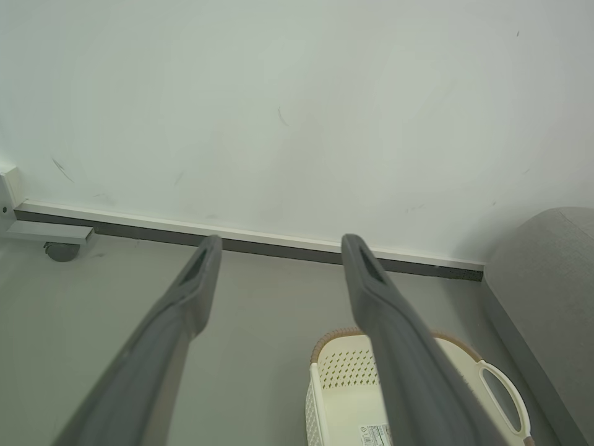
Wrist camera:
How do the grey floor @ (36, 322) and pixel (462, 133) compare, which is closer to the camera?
the grey floor @ (36, 322)
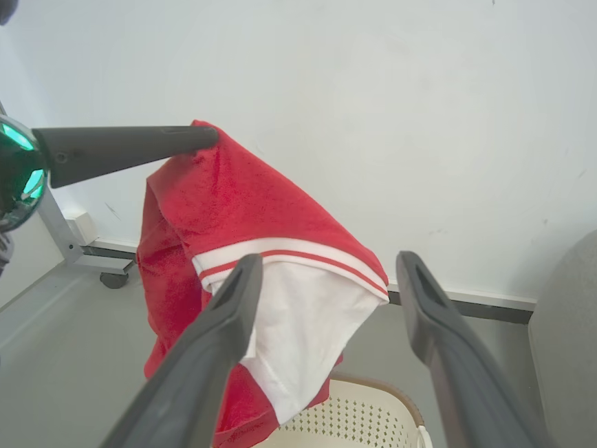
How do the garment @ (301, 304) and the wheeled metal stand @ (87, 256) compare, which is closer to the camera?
the garment
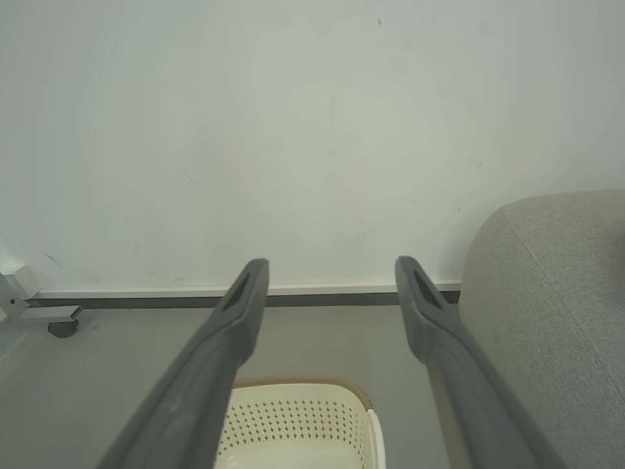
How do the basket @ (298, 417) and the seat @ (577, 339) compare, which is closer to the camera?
the seat
